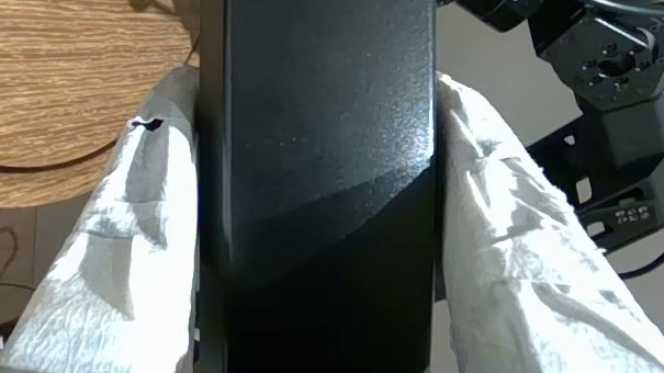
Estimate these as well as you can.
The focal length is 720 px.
**Question:** distance camera the spot at <547, 217>
Use centimetres.
**Answer:** About 8.5 cm.

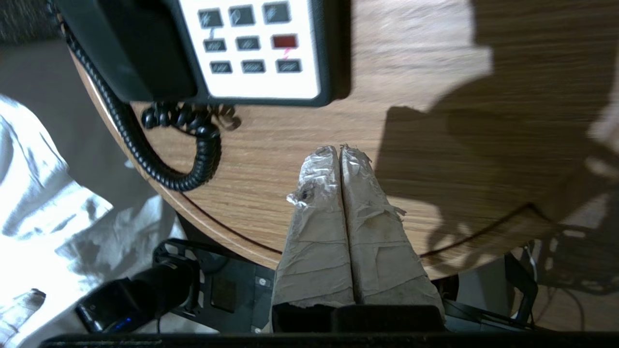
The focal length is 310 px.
**Question:** distance camera the spot at <585, 216>
Use centimetres.
**Answer:** About 16.9 cm.

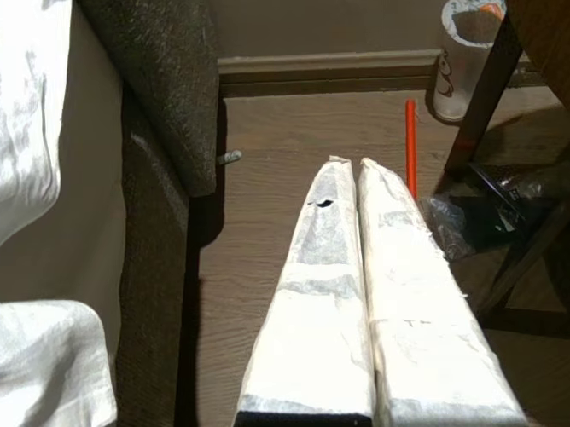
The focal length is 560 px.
**Question:** distance camera the spot at <107, 135>
Use centimetres.
**Answer:** About 43.8 cm.

